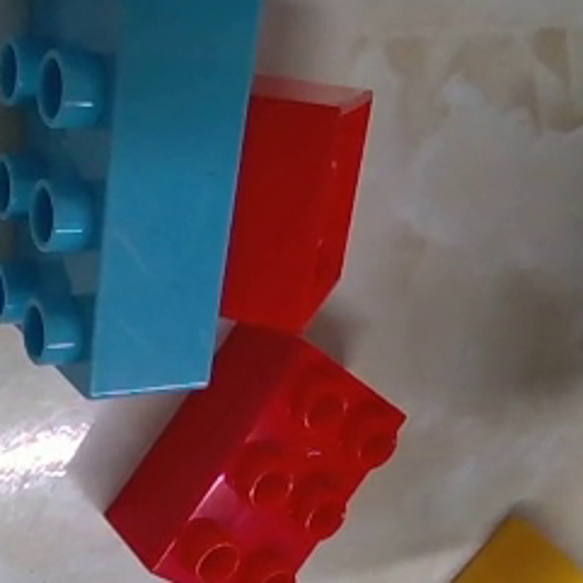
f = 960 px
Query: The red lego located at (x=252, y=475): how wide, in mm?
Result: about 36 millimeters
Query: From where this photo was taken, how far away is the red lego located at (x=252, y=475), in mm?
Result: about 162 millimeters
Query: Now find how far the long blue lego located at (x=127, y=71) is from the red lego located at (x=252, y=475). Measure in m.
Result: about 0.076 meters
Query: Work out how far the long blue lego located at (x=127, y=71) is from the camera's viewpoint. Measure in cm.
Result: about 11.2 centimeters
